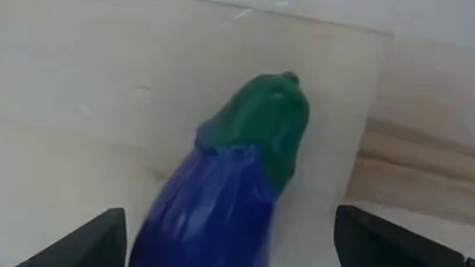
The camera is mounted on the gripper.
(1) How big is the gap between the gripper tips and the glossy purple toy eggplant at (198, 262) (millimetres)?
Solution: 20 mm
